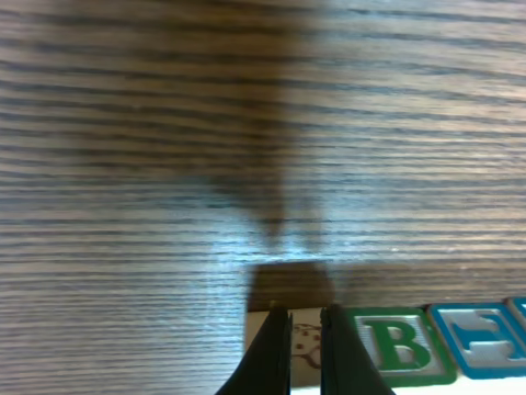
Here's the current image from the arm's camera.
### Which of the green-lettered block located at x=396, y=330 and the blue-faced block located at x=495, y=352 has the smaller distance to the fingertips?
The green-lettered block

